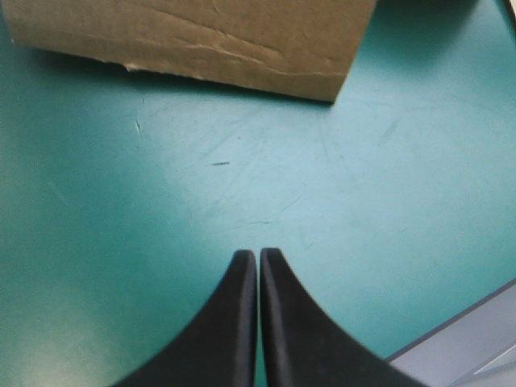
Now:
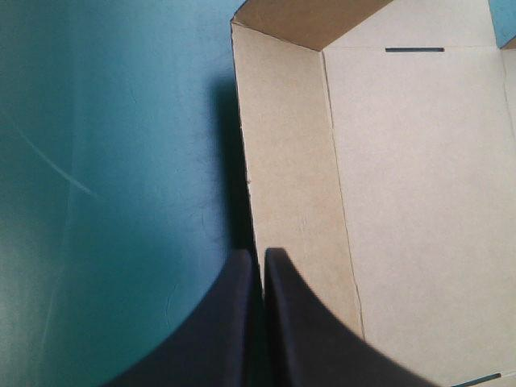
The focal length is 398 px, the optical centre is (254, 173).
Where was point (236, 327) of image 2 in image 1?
on the gripper
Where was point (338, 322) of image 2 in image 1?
on the gripper
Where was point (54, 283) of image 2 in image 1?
out of view
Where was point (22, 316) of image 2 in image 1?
out of view
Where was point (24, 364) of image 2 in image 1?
out of view
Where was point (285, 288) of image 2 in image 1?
on the gripper
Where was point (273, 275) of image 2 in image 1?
on the gripper
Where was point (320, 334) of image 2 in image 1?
on the gripper
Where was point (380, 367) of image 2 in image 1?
on the gripper
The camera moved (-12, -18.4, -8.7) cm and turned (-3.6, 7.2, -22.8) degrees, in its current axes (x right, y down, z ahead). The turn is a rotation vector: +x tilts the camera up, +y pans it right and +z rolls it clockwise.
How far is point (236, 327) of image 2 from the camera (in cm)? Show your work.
In image 1: it moves with the camera, so can't triangulate
Depth by eye ≈ 7.6 cm
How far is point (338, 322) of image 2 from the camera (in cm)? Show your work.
In image 1: it moves with the camera, so can't triangulate
Depth by eye ≈ 7.8 cm
